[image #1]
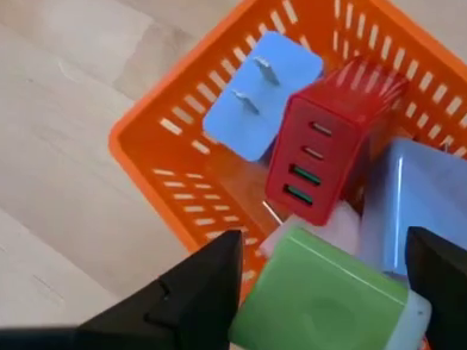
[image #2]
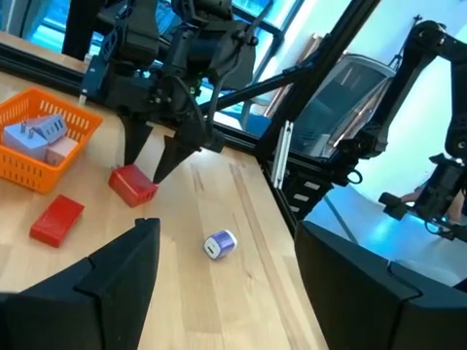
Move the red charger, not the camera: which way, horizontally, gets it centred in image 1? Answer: left
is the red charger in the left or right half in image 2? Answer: left
